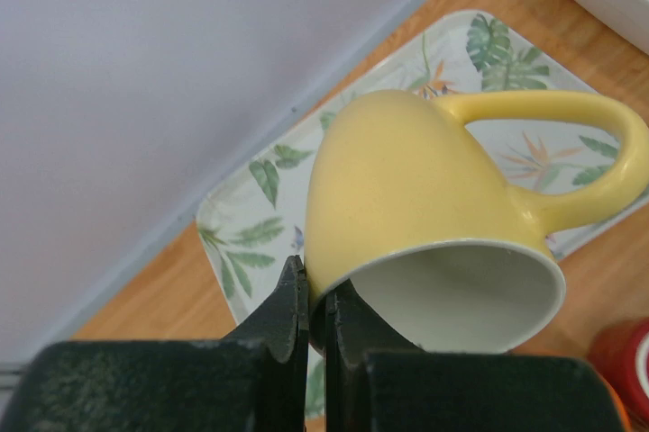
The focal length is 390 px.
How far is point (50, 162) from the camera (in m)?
0.404
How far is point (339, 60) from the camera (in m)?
0.539
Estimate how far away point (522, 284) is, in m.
0.135
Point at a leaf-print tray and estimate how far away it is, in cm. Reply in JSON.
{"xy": [467, 58], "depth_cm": 46.3}
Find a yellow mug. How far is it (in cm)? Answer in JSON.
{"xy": [425, 229], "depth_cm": 10.1}
